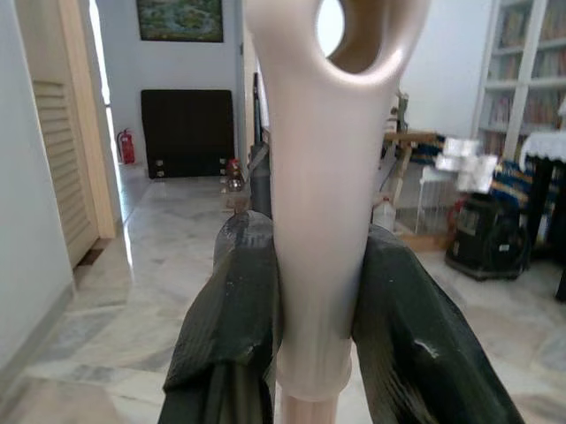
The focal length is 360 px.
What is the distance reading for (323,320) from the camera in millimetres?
81

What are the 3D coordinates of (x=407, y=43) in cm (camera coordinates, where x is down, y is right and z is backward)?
(-3.0, 2.2, -6.5)

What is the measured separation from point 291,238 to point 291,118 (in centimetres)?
2.4

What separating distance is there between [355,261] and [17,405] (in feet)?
4.32

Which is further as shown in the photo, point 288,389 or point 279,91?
point 288,389

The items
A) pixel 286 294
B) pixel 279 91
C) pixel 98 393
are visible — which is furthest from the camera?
pixel 98 393

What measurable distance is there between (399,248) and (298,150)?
0.03m

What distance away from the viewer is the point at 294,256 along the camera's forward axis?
0.07 m

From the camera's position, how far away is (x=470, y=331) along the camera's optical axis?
6.5cm

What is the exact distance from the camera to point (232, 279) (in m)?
0.07

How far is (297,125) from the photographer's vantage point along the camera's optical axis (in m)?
0.06

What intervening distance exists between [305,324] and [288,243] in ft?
0.07

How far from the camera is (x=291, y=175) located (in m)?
0.07

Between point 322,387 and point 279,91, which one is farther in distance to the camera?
point 322,387

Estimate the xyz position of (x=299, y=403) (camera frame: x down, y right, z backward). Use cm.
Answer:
(5.8, 0.5, -10.6)

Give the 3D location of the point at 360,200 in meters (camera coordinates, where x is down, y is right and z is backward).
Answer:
(-0.002, 0.014, -0.068)

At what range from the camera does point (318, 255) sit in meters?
0.07

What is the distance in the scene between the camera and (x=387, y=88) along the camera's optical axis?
0.06m

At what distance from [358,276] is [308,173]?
0.03m

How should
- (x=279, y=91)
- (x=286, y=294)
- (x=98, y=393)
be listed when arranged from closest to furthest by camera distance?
1. (x=279, y=91)
2. (x=286, y=294)
3. (x=98, y=393)

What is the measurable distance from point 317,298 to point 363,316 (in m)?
0.01

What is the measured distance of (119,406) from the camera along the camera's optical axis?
3.291ft

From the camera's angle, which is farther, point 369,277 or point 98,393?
point 98,393
